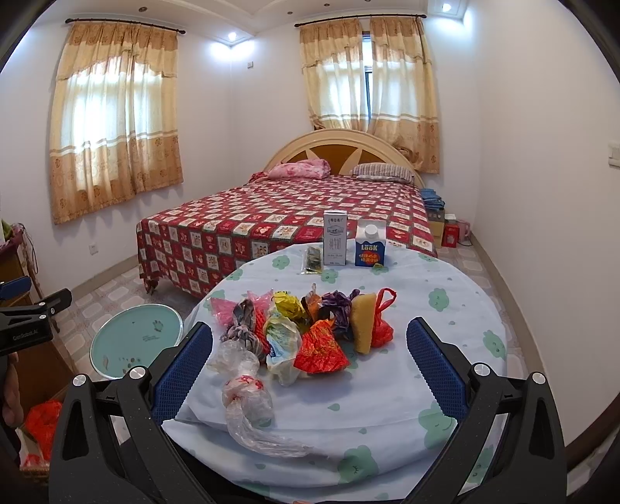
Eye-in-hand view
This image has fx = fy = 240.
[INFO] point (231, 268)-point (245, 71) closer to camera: point (231, 268)
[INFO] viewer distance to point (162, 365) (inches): 3
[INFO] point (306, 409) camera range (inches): 9
